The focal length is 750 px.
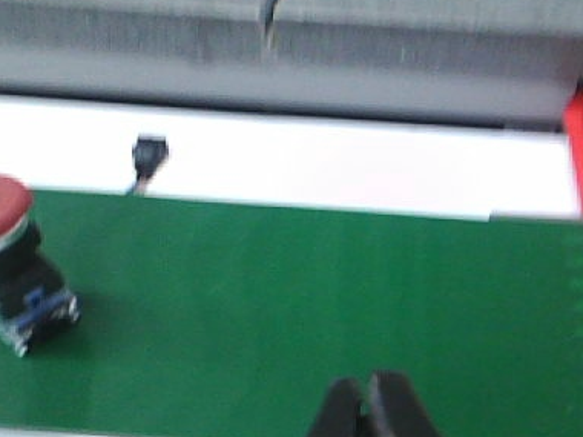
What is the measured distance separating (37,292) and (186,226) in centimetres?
8.9

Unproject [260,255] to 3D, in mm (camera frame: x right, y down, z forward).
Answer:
(-16, 18, 380)

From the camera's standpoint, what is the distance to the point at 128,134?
581mm

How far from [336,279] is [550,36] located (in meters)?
0.246

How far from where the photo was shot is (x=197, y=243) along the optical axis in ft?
1.275

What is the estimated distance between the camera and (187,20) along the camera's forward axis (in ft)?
1.735

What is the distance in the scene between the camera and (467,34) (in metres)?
0.501

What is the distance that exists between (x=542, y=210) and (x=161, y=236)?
0.254 meters

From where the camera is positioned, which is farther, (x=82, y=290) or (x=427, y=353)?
(x=82, y=290)

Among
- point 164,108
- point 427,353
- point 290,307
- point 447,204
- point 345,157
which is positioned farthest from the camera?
point 164,108

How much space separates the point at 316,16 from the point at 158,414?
0.302 m

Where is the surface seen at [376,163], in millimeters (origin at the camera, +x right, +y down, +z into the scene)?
(61, -40, 539)

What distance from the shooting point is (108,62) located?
1.907 ft

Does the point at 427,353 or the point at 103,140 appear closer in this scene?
the point at 427,353

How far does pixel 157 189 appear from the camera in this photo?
20.85 inches

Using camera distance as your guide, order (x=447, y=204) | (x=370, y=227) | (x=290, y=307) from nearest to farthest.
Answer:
1. (x=290, y=307)
2. (x=370, y=227)
3. (x=447, y=204)

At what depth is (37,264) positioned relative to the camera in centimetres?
32.5

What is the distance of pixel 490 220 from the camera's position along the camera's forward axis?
38.9cm

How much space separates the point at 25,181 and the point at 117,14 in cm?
13.2

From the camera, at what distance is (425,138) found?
1.834 ft

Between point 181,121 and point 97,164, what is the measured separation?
0.073 m

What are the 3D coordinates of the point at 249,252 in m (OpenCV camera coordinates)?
(-0.021, 0.017, 0.381)
